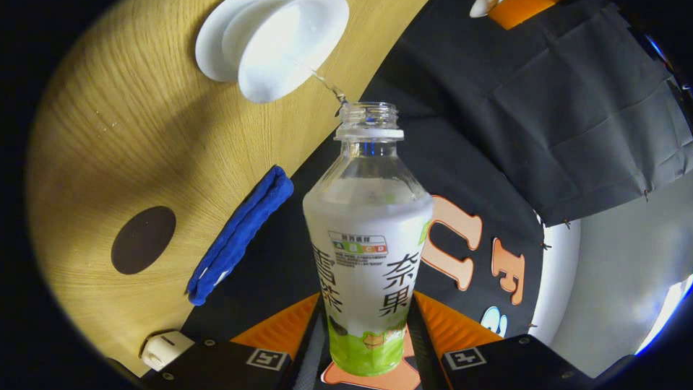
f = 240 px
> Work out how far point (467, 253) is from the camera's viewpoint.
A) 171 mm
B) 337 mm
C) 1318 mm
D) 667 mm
D
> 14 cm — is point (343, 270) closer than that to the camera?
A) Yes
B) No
A
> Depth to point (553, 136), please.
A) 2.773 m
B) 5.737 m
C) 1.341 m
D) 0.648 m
D
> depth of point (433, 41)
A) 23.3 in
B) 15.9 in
A
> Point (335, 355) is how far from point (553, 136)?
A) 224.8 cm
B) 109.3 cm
B
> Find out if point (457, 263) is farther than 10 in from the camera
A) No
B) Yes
B
